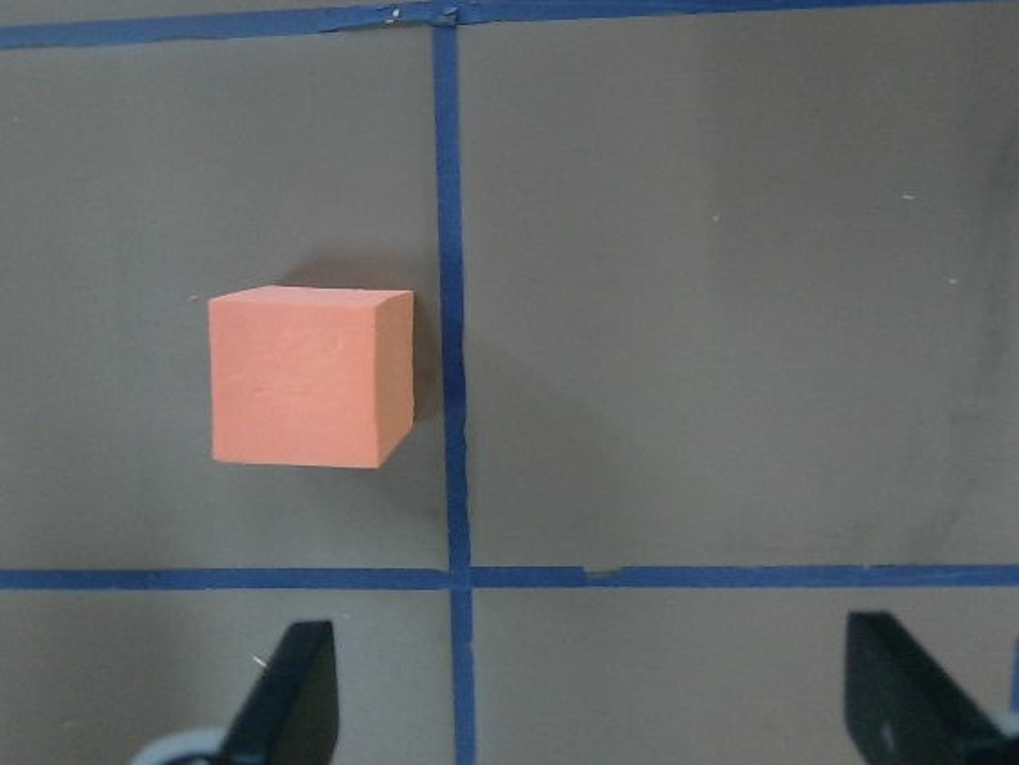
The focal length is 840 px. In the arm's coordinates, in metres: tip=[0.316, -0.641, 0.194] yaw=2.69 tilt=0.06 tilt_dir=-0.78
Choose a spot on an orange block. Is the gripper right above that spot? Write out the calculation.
Orange block: pixel (309, 363)
Spot straight below the gripper: (584, 433)
Error right in the picture ≈ -0.094 m
Error up in the picture ≈ 0.039 m
Picture right, in the arm's axes = (cos(yaw), sin(yaw)) = (cos(2.69), sin(2.69)) = (-0.900, 0.436)
Picture up, in the arm's axes = (-sin(yaw), cos(yaw)) = (-0.436, -0.900)
Move = error right · picture right + error up · picture up = -0.094 · (-0.900, 0.436) + 0.039 · (-0.436, -0.900) = (0.068, -0.076) m
New position = tip + move = (0.316, -0.641) + (0.068, -0.076) = (0.384, -0.717) m
Distance to move = √(0.068² + (-0.076)²) = 0.102 m
Lined up (within 0.02 m)? 0.102 ≥ 0.02, so no
